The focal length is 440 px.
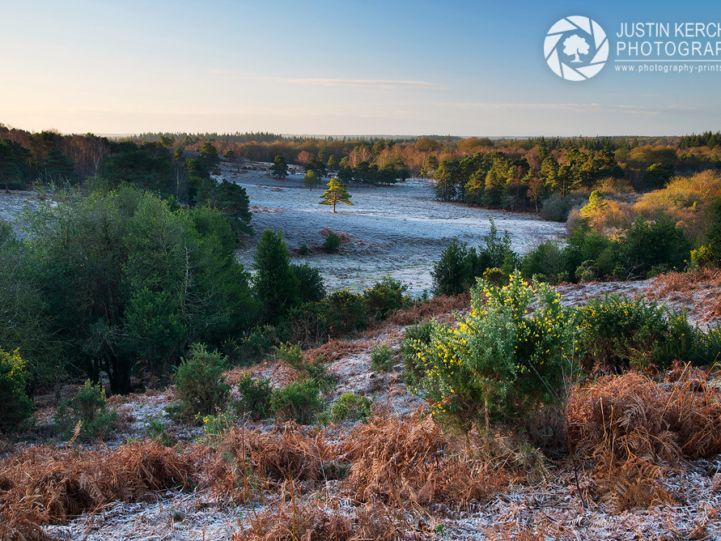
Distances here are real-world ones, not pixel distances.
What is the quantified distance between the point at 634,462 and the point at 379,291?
1308 cm

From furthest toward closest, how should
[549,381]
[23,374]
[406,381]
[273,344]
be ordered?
[273,344] → [23,374] → [406,381] → [549,381]

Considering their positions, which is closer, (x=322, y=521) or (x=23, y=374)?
(x=322, y=521)

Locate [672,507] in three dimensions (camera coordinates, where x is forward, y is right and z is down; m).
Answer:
(2.69, 1.90, 1.44)

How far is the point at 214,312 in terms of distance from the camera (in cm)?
1478

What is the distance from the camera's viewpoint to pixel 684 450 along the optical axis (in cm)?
320

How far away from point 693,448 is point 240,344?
12400 millimetres

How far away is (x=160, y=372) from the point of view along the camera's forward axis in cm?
1320

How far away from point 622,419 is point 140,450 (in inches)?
148

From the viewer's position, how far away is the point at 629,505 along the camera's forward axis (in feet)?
9.03

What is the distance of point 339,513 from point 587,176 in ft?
212

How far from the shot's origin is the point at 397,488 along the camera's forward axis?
9.94 ft

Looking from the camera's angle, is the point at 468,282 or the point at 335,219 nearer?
the point at 468,282

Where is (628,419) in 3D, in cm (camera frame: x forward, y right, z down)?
(325, 197, 110)

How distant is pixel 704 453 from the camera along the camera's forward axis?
10.4ft

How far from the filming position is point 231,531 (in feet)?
9.31

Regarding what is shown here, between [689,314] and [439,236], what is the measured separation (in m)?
34.1

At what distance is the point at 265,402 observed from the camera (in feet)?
19.4

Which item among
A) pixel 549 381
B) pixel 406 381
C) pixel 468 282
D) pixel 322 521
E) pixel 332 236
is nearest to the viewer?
pixel 322 521

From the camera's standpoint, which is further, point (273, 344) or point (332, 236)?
point (332, 236)

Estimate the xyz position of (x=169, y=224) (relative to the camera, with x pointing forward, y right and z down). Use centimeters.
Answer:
(1447, -618, -148)

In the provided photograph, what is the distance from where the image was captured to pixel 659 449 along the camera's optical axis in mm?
3137

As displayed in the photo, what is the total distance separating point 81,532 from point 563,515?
3.11 m
